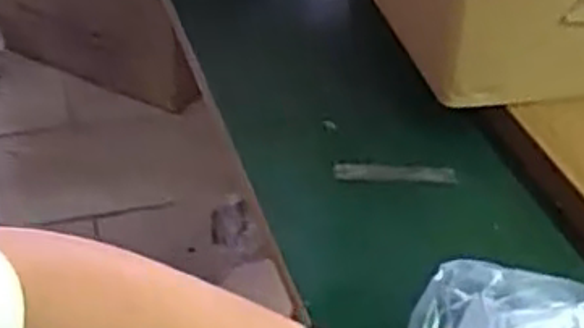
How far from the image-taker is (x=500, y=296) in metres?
0.477

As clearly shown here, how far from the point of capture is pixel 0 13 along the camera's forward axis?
78.25 inches

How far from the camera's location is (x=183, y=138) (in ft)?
5.740

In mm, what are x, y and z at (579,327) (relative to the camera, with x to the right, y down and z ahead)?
(130, 74, 437)

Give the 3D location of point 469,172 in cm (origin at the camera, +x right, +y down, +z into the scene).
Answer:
(11.4, 0.5, 62.5)

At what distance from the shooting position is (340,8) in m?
0.851

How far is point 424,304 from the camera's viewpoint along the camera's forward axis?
19.59 inches

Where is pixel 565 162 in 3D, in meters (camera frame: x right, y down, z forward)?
(0.170, -0.001, 0.606)

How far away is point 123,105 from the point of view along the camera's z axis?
1850mm

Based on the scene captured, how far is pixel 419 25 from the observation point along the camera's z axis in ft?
4.636

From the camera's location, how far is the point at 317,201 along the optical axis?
0.632 meters

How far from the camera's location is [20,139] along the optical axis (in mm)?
1747
